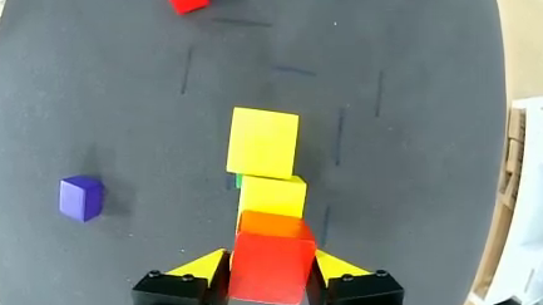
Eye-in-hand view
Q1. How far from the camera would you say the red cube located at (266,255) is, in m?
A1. 0.088 metres

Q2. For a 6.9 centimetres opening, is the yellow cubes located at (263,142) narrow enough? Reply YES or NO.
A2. YES

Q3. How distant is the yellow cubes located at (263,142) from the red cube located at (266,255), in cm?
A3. 5.2 centimetres

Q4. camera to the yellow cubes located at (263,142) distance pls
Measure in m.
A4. 0.119 metres

